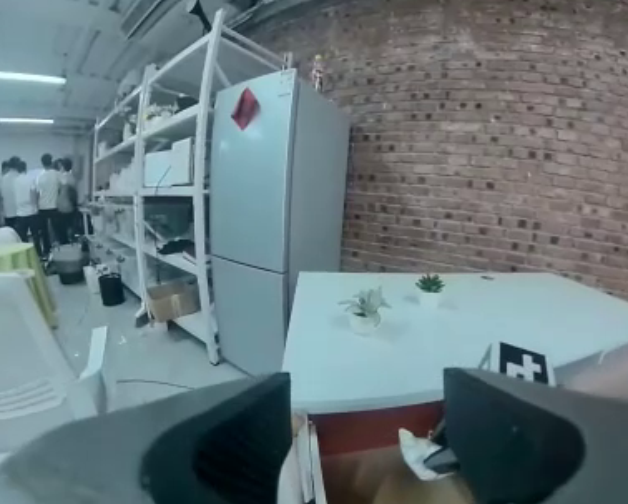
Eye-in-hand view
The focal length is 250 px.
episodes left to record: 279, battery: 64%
[request] So is the fridge seen at (279, 212) further from the camera than 2 m, would you say? Format: JSON
[reply] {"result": false}
[request] Is it the case that the spot at pixel (298, 464) lies farther from the camera than the spot at pixel (263, 303)? Format: JSON
[reply] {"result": false}
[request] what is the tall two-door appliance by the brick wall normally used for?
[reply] keeping food cold
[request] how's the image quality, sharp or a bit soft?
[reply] a bit soft and hazy
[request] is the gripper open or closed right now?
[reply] open
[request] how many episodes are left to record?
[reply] 279 episodes
[request] Report the point-to-point distance between the spot at pixel (284, 180) and the fridge seen at (279, 212). (Unit: meters) Format: JSON
[reply] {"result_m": 0.128}
